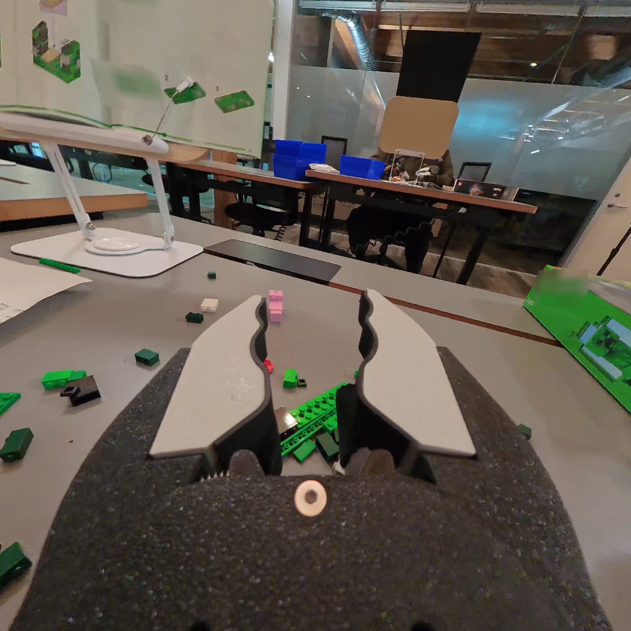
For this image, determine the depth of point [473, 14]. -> Its depth is about 263.1cm.
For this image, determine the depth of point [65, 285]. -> Its depth is about 29.2cm.
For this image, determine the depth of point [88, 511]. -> Its depth is about 5.1cm.
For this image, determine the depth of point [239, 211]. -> Its depth is about 224.2cm.
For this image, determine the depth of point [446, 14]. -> Its depth is about 272.2cm.
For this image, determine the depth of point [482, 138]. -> Its depth is about 299.8cm.
